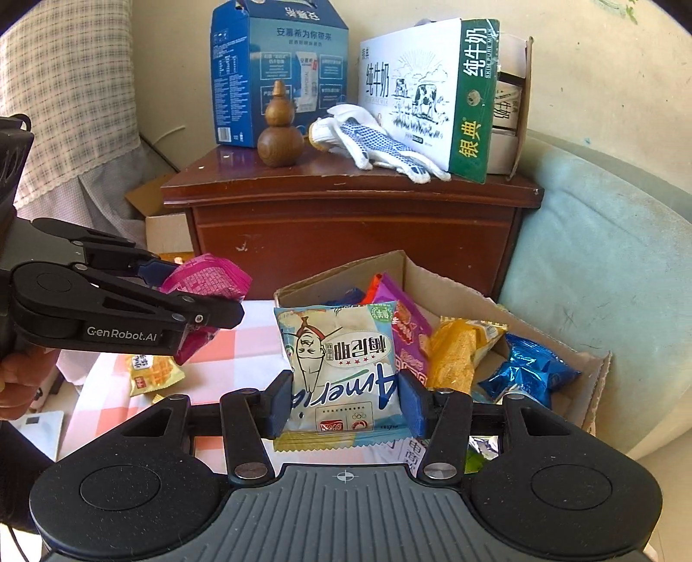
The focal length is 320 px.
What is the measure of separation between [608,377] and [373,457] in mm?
246

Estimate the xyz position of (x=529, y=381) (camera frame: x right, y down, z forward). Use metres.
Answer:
(0.160, 0.073, 0.245)

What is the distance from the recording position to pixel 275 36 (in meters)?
0.37

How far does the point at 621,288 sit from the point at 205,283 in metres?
0.35

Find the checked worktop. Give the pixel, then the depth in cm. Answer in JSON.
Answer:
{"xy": [224, 346], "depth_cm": 35.8}

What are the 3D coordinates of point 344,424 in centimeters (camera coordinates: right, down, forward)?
(-0.1, 5.1, 12.5)

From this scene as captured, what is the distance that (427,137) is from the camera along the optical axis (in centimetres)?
36.9

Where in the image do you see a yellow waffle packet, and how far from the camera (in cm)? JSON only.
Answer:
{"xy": [151, 374], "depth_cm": 29.4}

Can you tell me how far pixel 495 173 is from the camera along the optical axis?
0.36 meters

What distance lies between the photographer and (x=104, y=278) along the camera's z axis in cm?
11.8

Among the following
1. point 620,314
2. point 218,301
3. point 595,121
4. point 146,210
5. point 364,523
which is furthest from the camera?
point 595,121

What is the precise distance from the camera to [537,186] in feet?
1.16

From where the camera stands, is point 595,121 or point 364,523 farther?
point 595,121

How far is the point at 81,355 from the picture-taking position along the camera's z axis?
47.8 cm

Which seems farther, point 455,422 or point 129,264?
point 129,264

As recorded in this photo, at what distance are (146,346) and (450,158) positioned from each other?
0.35 metres

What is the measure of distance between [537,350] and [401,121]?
1.191 ft

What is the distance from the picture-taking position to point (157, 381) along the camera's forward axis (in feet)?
0.95

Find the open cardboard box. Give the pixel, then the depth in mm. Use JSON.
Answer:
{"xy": [447, 284], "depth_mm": 375}

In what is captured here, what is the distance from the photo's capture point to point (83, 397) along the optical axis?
0.28 metres
